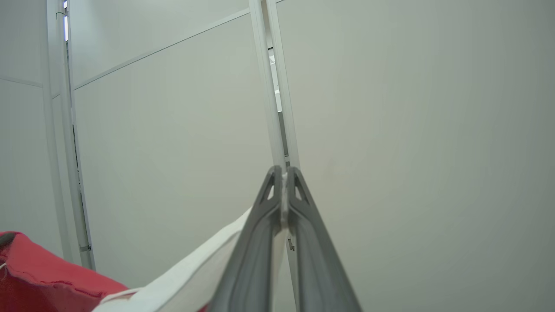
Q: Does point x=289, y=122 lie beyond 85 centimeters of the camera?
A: No.
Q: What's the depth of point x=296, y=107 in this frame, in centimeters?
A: 56.7 centimeters.
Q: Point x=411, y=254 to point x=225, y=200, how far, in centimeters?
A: 50.8 centimeters.
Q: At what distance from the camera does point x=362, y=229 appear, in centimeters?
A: 55.1 centimeters.
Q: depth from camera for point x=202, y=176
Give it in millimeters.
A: 630 millimeters.
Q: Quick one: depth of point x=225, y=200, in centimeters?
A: 61.9 centimeters.
